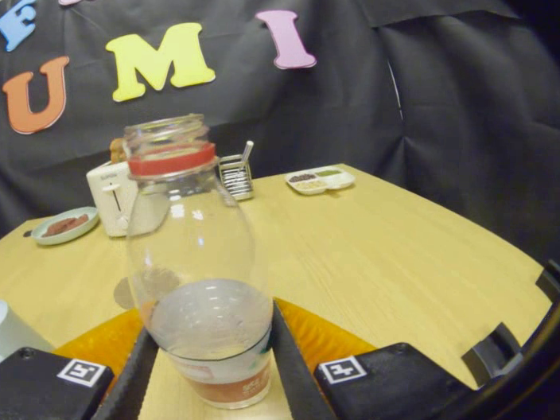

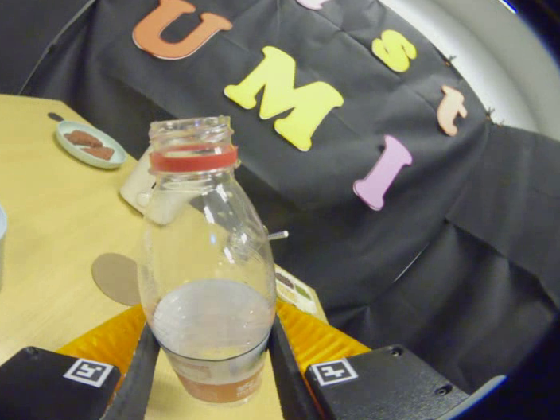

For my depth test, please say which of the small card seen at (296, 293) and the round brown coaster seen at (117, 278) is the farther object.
the small card
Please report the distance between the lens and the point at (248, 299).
roughly 94 mm
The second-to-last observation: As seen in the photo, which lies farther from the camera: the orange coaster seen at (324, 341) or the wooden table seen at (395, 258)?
the wooden table
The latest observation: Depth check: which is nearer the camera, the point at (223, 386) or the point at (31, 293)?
the point at (223, 386)
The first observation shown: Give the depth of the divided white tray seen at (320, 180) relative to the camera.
roughly 637 mm
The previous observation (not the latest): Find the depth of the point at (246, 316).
roughly 100 mm
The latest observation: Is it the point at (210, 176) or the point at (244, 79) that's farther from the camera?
the point at (244, 79)
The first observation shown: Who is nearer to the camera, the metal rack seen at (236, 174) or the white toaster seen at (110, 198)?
the white toaster
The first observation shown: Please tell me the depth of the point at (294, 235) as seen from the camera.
roughly 431 mm
